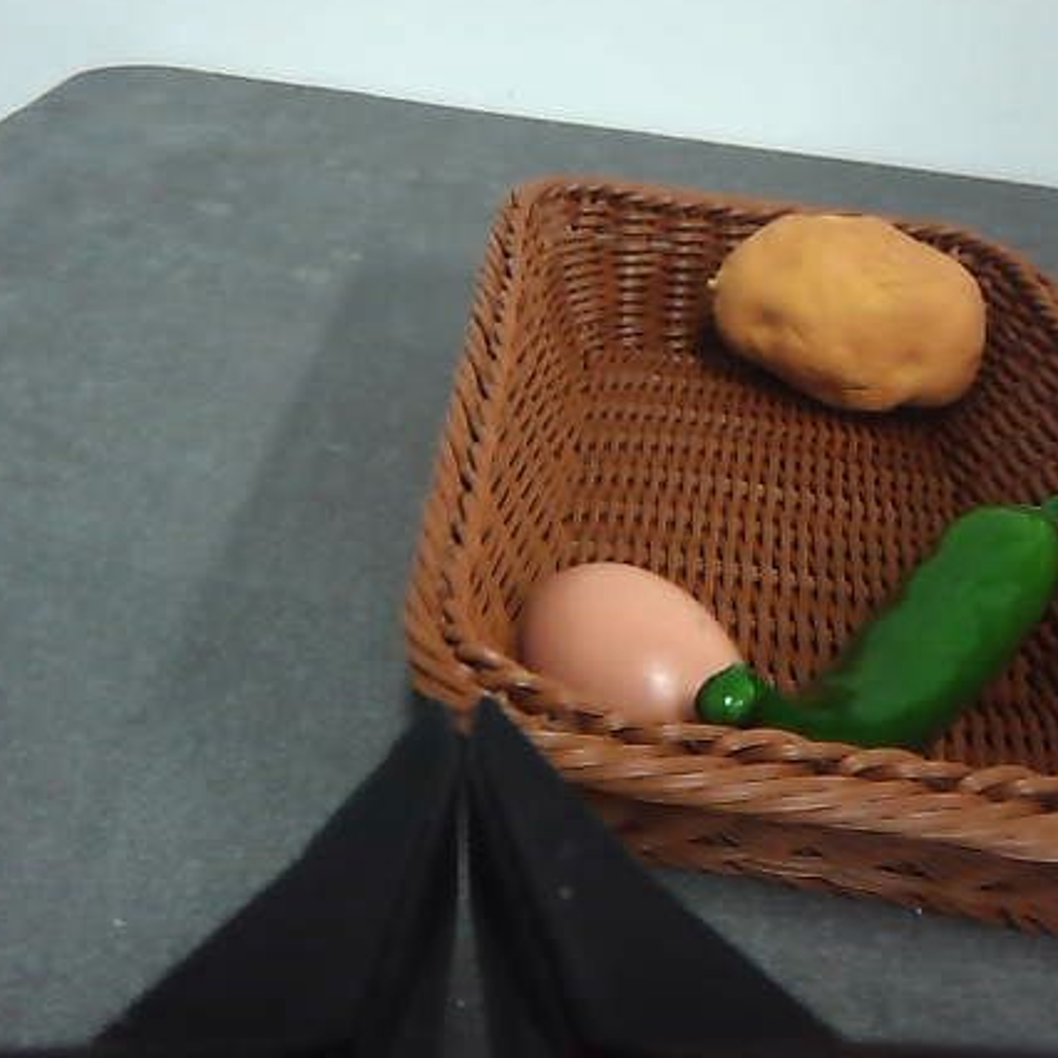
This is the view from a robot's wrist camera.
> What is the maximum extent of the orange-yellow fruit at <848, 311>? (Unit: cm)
9.2
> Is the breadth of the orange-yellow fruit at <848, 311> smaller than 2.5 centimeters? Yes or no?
no
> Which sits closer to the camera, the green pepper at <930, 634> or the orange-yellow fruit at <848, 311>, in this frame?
green pepper
